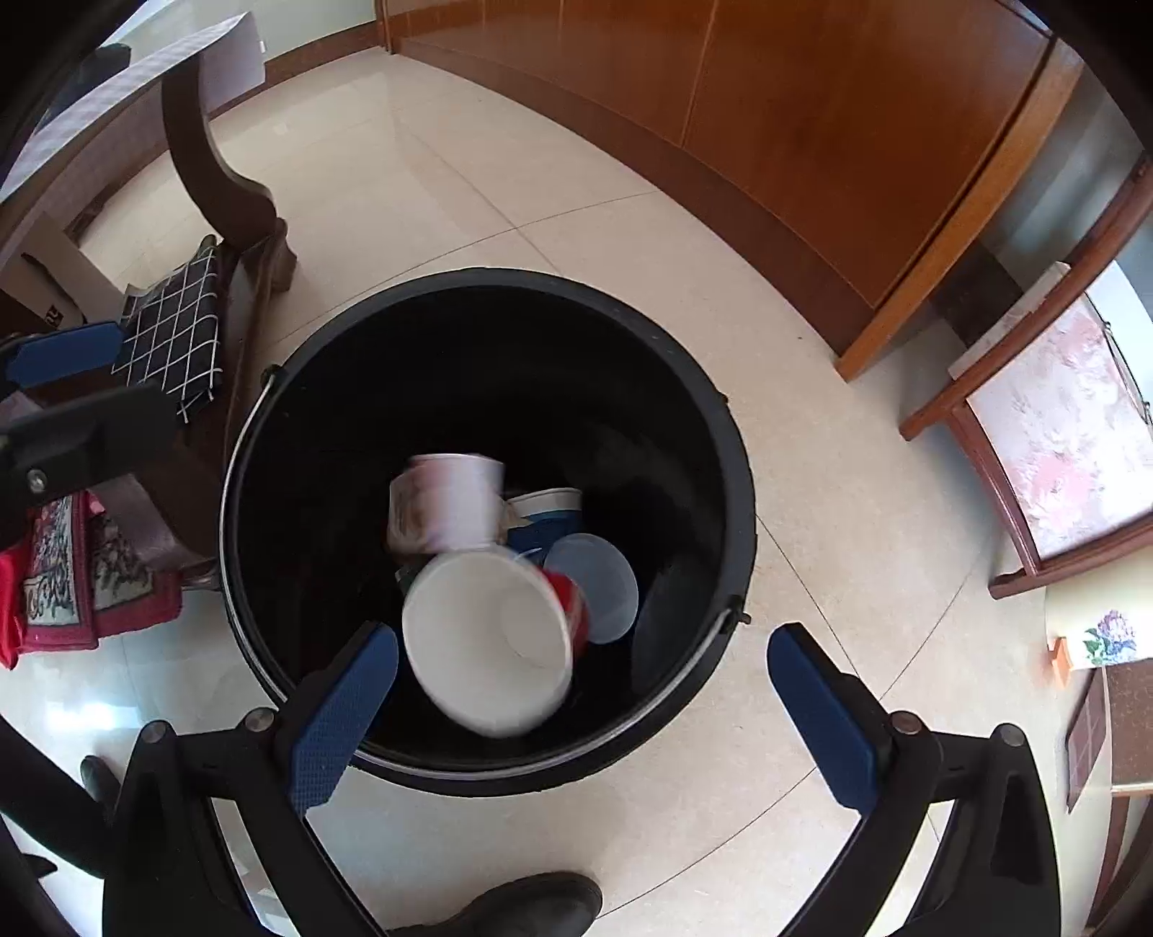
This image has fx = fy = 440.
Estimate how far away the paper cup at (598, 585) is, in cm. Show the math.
True span ≈ 6.8 cm
Edges: (568, 536), (627, 631)
Span in pixels = √((627 - 568)² + (631 - 536)²) = 112 px
Depth = focal length × true span / span in pixels = 440 × 6.8 / 112 = 26.7 cm
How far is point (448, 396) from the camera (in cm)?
27.9
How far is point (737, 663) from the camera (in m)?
0.385
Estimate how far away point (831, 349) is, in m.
0.526
